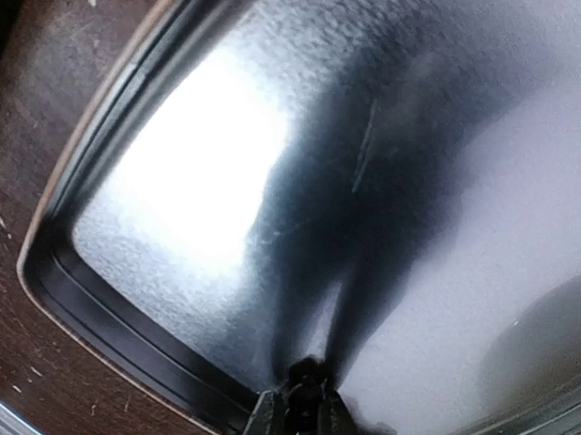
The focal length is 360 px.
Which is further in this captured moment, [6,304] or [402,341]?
[6,304]

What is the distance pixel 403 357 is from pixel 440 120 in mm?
62

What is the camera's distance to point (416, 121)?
0.189 ft

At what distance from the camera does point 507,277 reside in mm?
71

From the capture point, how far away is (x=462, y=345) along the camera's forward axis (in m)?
0.08

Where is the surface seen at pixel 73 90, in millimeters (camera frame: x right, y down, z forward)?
(-45, -26, 63)

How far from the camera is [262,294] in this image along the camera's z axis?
0.08 metres

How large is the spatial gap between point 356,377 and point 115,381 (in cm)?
9.0

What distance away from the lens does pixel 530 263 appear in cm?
6.9

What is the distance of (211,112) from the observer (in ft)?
0.20

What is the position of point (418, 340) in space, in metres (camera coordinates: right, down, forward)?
(0.032, 0.031, 0.084)

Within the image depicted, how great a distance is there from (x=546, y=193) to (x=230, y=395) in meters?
0.10

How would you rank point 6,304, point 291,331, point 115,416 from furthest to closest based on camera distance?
point 115,416
point 6,304
point 291,331

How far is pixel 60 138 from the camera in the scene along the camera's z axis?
0.07 m

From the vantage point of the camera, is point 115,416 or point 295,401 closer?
point 295,401

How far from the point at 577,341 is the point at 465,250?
0.06 metres

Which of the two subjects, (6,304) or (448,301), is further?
(6,304)

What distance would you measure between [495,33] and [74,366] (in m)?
0.17

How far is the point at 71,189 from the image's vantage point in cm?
7.4

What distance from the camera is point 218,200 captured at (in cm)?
7.1

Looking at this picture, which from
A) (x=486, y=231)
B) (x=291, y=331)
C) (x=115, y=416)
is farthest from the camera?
(x=115, y=416)

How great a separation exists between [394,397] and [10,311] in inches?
5.62

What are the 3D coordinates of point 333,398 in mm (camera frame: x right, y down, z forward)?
(11, 46, 85)
